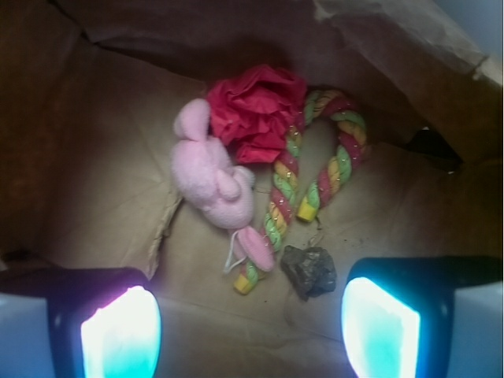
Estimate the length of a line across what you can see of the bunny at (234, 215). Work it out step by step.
True span ≈ 10.5 cm
Edges: (178, 114), (266, 271)
Span in pixels = √((266 - 178)² + (271 - 114)²) = 180 px
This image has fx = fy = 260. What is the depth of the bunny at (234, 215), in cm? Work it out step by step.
Depth = focal length · true span / span in pixels = 260 · 10.5 / 180 = 15.2 cm
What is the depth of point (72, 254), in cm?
17.8
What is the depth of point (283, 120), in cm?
14.8
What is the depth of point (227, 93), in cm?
14.3
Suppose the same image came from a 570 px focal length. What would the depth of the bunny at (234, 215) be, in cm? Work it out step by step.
Depth = focal length · true span / span in pixels = 570 · 10.5 / 180 = 33.2 cm
